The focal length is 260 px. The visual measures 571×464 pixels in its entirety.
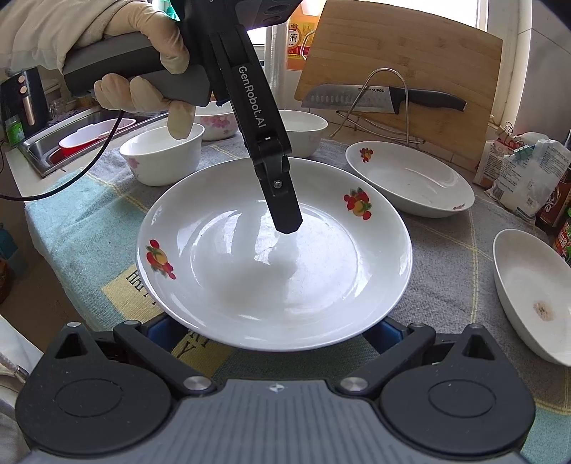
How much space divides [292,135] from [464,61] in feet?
1.103

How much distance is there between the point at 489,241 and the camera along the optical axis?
25.1 centimetres

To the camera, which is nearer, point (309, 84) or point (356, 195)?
point (356, 195)

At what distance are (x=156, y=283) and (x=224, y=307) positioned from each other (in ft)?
0.128

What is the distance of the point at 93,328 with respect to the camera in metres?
0.167

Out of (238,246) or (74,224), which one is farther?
(74,224)

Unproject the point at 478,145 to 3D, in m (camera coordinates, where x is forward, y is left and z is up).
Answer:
(0.304, -0.318, 0.156)

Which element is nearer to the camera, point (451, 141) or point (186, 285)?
point (186, 285)

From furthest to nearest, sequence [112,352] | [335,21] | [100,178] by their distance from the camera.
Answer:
[335,21] > [100,178] > [112,352]

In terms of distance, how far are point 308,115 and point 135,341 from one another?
391 millimetres

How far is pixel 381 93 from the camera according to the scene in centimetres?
36.6

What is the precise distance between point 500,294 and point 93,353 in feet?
0.892

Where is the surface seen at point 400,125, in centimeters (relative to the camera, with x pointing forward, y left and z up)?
(37.3, -20.6, 19.6)

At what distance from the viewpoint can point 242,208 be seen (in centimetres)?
19.7

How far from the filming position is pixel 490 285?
0.651 ft

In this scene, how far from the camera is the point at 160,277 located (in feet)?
0.423

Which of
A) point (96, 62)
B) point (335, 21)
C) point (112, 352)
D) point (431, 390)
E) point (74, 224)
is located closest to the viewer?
point (431, 390)

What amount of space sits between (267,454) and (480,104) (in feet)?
1.595

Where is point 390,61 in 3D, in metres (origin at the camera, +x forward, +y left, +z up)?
(0.347, -0.198, 0.316)

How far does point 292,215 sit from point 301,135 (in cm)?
20.4

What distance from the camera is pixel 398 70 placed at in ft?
1.133

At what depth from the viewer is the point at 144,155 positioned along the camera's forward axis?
24.9cm

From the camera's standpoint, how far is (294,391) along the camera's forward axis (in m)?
0.054
